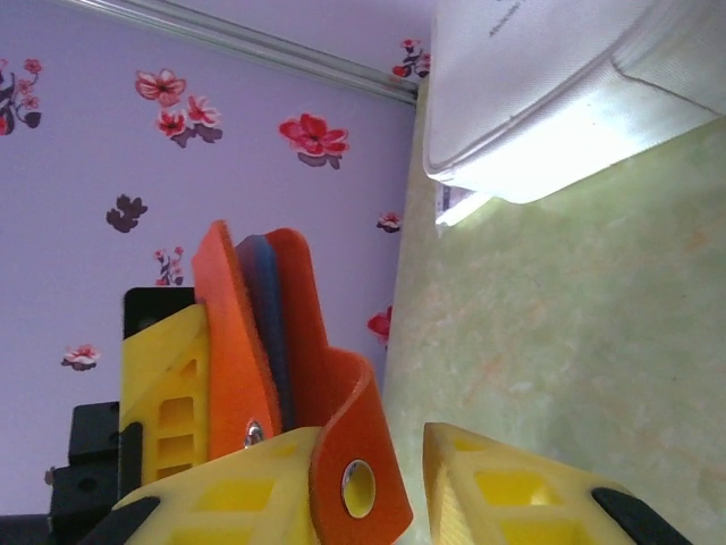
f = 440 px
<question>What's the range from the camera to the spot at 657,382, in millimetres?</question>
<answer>260 millimetres</answer>
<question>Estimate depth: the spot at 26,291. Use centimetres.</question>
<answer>60.0 centimetres</answer>
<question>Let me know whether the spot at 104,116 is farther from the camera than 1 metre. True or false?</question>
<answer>False</answer>
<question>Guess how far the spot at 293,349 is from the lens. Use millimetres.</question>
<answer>106 millimetres</answer>
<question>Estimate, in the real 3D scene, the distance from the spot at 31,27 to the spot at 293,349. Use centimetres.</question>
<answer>78.4 centimetres</answer>
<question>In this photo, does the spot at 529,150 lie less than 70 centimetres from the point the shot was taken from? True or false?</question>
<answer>True</answer>
